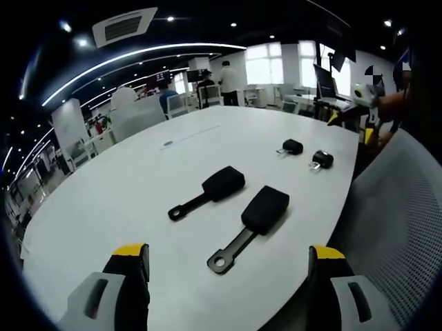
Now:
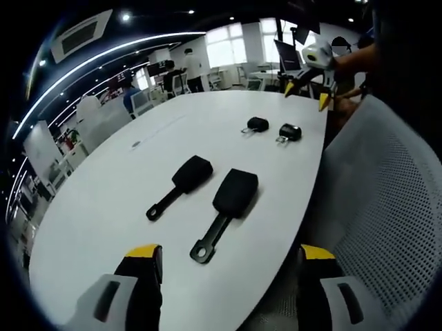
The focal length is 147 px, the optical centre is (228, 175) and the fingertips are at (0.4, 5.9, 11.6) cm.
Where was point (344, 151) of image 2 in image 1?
[372, 184]
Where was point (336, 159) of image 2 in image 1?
[363, 191]
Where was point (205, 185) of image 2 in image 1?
[235, 197]
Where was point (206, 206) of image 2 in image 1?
[234, 217]
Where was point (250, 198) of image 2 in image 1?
[278, 217]
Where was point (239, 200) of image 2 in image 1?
[267, 218]
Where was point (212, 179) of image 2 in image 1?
[243, 192]
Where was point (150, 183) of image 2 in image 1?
[177, 184]
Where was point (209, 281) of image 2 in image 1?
[223, 292]
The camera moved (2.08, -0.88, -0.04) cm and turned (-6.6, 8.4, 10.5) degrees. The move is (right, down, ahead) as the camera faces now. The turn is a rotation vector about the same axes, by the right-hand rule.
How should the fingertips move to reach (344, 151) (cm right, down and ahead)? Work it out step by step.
Same point in image 1: (372, 184)
Lens distortion: too large to triangulate
Depth ≈ 21.6 cm
Right of the camera ≈ 22.4 cm
Down from the camera ≈ -4.6 cm
Offset = (right, down, depth) - fingertips = (22.4, -4.6, 21.6) - (0.4, 5.9, 11.6) = (22.0, -10.5, 10.0) cm
Would closing now pinch that exact spot? no
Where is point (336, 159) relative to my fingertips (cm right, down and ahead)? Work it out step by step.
Same point in image 1: (363, 191)
Lens distortion: too large to triangulate
Depth ≈ 23.9 cm
Right of the camera ≈ 22.1 cm
Down from the camera ≈ -3.2 cm
Offset = (right, down, depth) - fingertips = (22.1, -3.2, 23.9) - (0.4, 5.9, 11.6) = (21.7, -9.1, 12.3) cm
Would closing now pinch that exact spot? no
